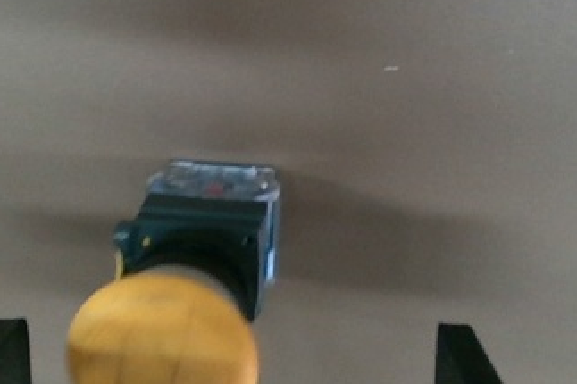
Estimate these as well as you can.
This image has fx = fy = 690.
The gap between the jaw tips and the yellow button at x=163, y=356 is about 3 cm.
